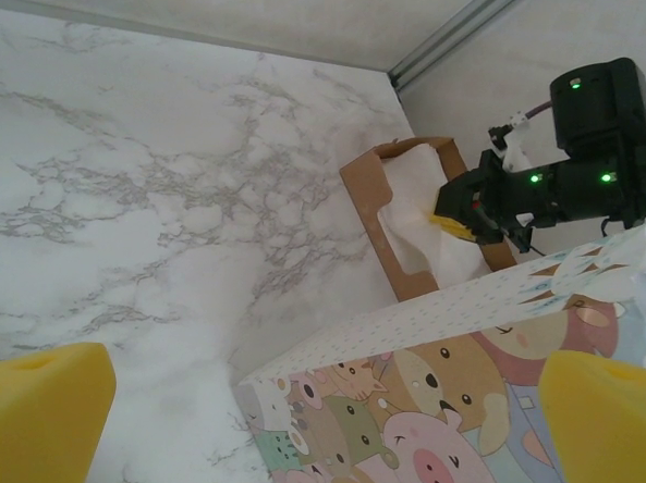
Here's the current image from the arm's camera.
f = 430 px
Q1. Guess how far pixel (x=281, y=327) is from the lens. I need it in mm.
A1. 373

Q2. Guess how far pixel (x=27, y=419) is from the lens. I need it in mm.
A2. 70

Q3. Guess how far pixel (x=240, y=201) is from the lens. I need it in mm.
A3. 392

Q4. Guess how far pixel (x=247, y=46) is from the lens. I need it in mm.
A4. 482

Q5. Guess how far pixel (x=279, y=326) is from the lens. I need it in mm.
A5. 371

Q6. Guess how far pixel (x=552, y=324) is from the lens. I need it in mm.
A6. 152

